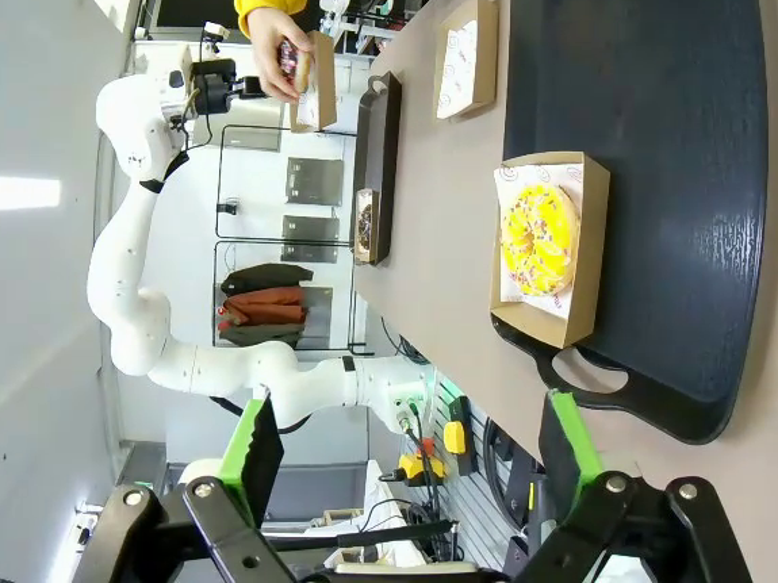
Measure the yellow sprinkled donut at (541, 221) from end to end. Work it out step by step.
Real span: about 8.8 cm
Endpoints: (539, 185), (539, 294)
Span in the image = 294 - 185 = 109 px
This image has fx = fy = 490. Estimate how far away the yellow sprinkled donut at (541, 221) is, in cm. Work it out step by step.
Distance from the camera = focal length * real span / span in the image = 490 * 8.8 / 109 = 39.6 cm
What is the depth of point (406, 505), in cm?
108.1
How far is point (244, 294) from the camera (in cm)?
403.6
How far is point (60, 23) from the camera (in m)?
2.34
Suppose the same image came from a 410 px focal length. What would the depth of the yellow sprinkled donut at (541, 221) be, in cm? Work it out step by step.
Distance from the camera = focal length * real span / span in the image = 410 * 8.8 / 109 = 33.1 cm
